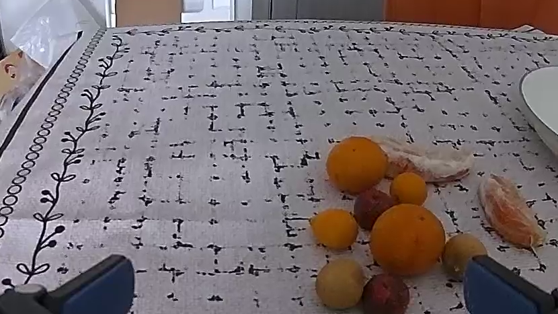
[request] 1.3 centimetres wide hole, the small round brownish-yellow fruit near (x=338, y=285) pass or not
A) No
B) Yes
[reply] A
